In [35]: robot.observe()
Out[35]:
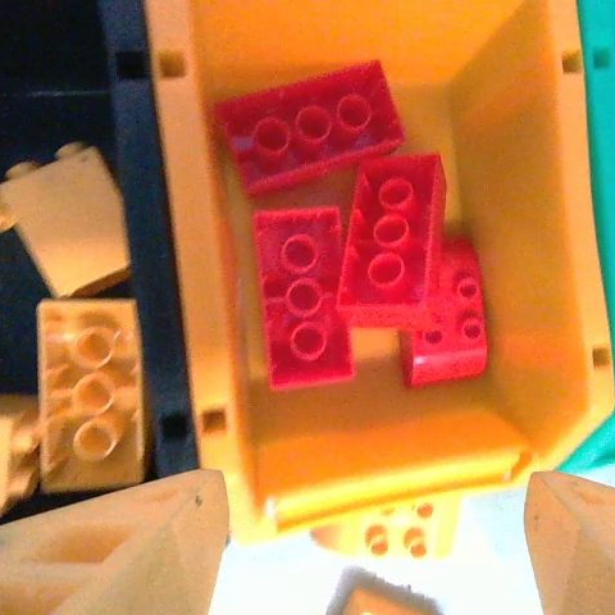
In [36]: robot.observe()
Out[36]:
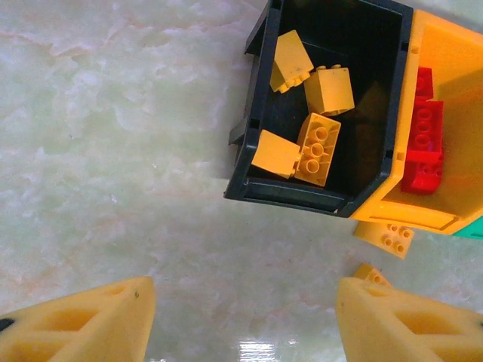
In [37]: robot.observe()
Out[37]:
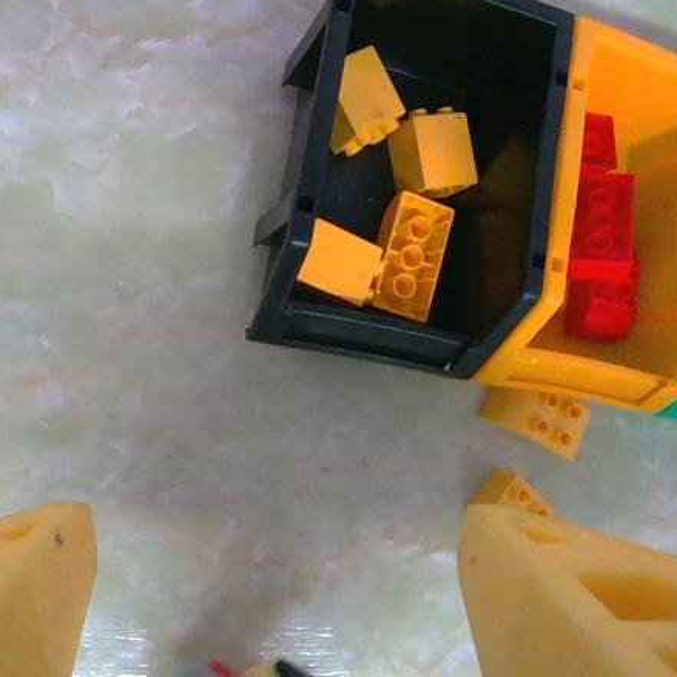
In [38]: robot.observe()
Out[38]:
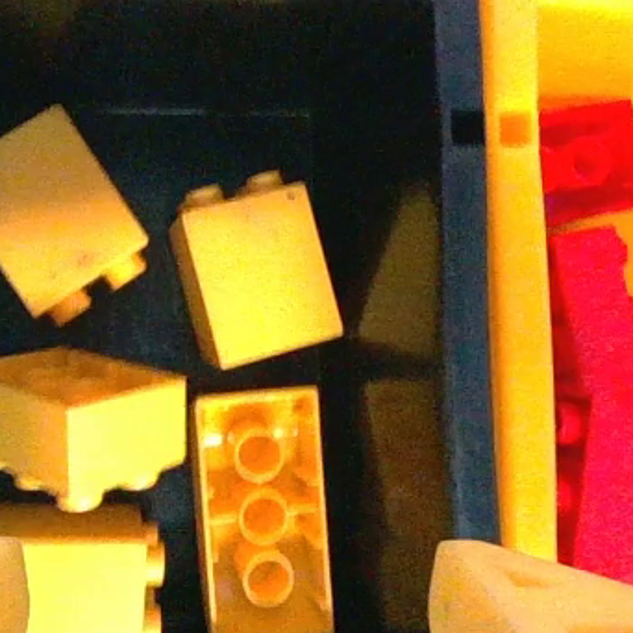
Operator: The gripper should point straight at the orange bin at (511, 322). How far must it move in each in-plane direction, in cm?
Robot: Adjust 5.3cm right and 0.2cm up.
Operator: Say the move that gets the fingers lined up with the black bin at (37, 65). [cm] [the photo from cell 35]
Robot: 11.4cm left and 6.2cm up in the end effector's frame.
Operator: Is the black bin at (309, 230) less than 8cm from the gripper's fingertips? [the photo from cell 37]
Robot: no
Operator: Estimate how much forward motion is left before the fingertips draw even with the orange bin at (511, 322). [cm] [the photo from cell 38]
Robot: 5.1cm.
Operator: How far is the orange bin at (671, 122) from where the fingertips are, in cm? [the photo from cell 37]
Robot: The fingertips are 36.9cm from the orange bin at (671, 122).
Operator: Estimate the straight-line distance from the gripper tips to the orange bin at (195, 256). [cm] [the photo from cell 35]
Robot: The orange bin at (195, 256) is 6.8cm away.
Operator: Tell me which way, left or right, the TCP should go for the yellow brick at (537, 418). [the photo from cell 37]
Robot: That's right.
